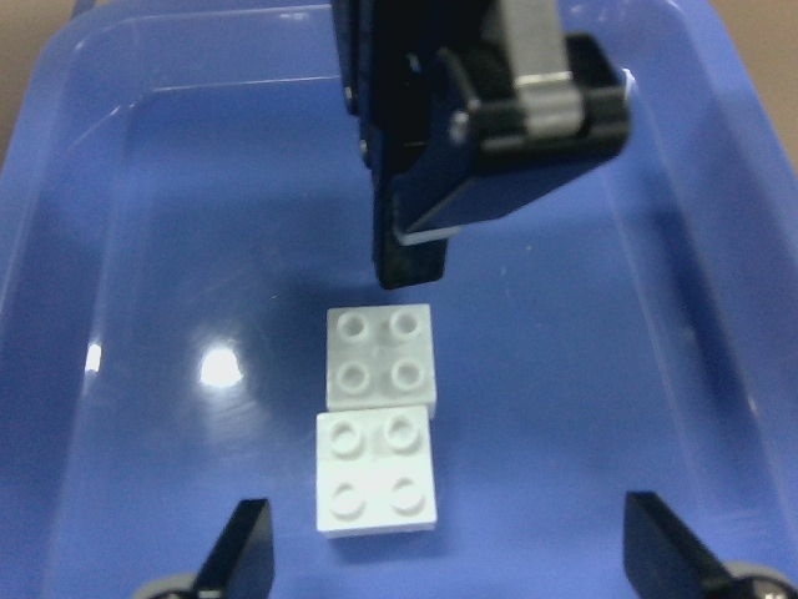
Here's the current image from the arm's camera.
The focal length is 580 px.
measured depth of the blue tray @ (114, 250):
21.5 centimetres
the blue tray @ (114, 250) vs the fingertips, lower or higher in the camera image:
higher
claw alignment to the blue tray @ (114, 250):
12.0 centimetres left, 7.1 centimetres up
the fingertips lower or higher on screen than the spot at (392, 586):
higher
